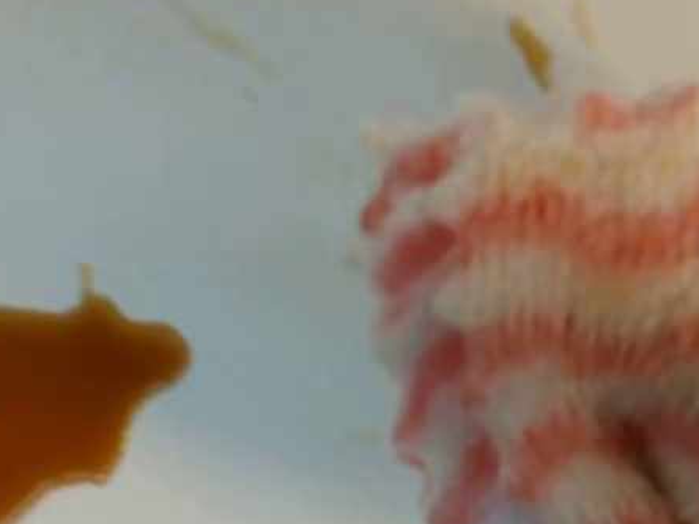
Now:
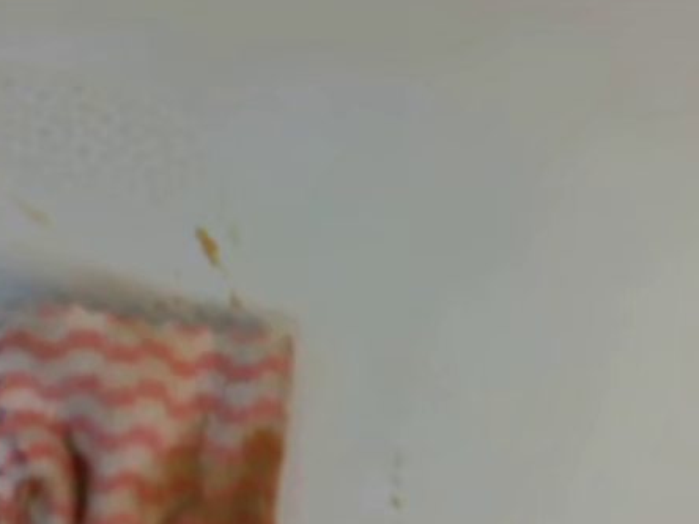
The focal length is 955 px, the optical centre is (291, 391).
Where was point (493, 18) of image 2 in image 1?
out of view
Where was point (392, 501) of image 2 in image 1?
out of view
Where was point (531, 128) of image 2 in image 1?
out of view
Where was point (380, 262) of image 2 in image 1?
out of view
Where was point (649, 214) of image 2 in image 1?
out of view
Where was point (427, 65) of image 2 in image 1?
out of view
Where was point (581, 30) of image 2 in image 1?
out of view
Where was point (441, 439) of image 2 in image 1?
out of view
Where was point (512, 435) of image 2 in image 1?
out of view
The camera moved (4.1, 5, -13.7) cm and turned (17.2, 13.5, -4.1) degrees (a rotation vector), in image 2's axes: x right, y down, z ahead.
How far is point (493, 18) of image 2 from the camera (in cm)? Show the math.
In image 1: out of view, so can't triangulate
Depth: about 39.0 cm
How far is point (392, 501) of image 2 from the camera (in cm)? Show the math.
In image 1: out of view, so can't triangulate
Depth: about 34.8 cm
